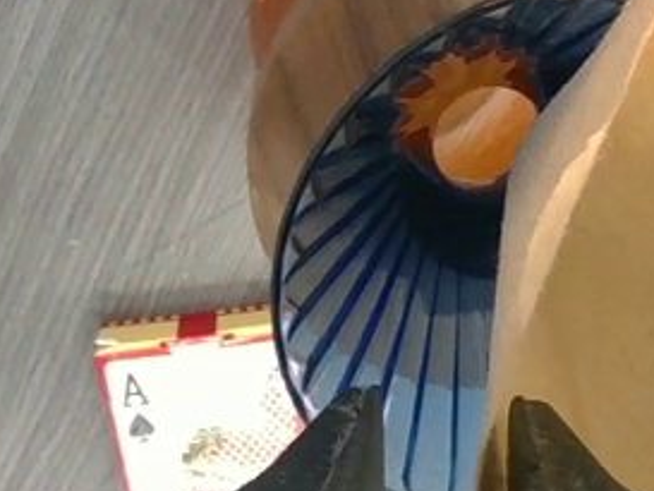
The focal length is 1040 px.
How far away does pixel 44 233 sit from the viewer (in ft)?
1.144

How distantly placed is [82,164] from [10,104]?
0.090 feet

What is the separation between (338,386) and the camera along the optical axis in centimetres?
16.8

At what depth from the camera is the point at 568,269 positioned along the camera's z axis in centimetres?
14.3

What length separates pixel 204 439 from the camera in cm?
36.3

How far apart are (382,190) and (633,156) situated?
0.201 feet

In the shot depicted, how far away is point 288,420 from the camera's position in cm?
36.2

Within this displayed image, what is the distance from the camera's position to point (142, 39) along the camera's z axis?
1.068ft

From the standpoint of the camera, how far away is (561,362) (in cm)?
14.4

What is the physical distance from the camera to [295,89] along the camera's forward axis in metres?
0.181

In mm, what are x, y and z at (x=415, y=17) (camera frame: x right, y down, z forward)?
(15, -37, 169)

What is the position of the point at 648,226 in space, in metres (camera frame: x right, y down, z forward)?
(0.045, -0.003, 0.141)

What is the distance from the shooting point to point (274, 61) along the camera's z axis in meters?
0.190

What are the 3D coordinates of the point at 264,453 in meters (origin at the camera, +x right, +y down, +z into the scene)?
(-0.021, 0.073, 0.367)
